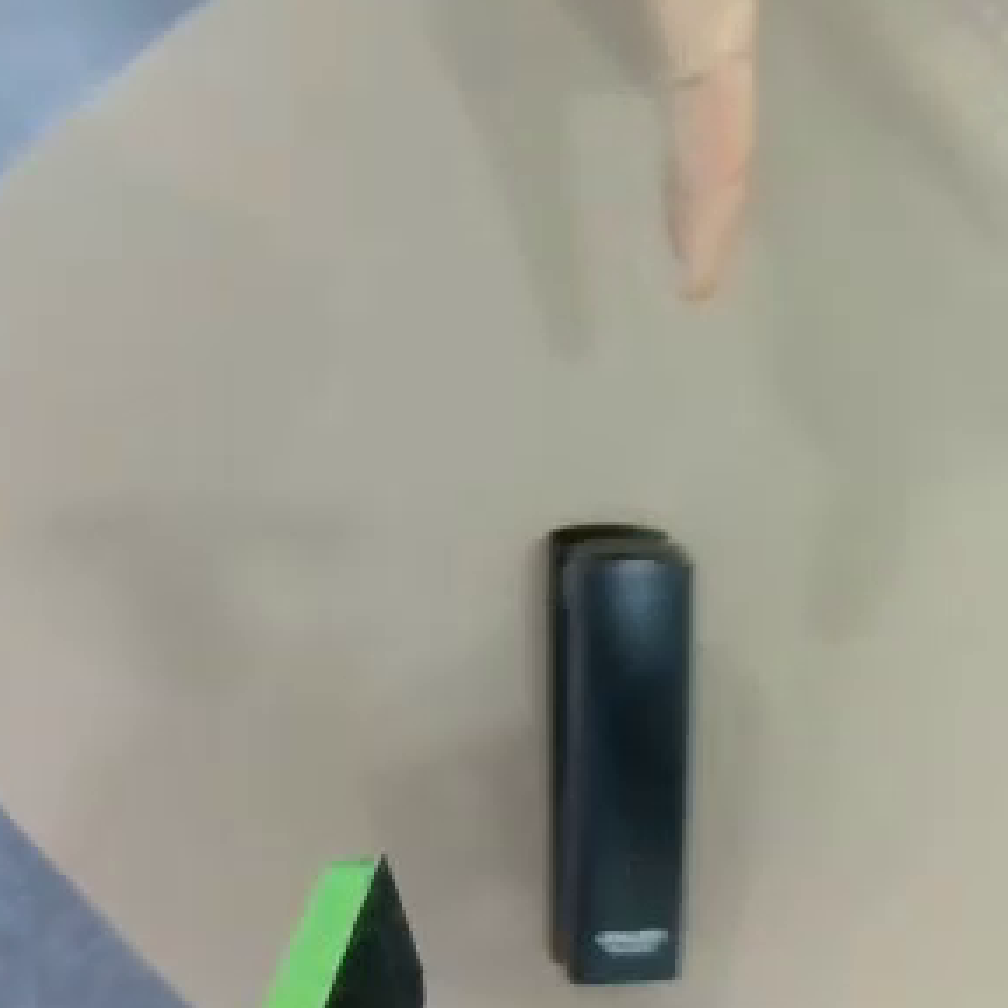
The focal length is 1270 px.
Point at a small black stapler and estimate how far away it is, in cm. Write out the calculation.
Pixel: (621, 750)
Edges: (551, 756), (687, 756)
Apparent size = 687 - 551 = 136 px
Actual size ~ 3.4 cm
Depth = focal length * actual size / apparent size = 1270 * 3.4 / 136 = 31.8 cm
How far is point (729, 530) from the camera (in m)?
0.352
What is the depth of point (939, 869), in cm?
35.5
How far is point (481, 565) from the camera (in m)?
0.341
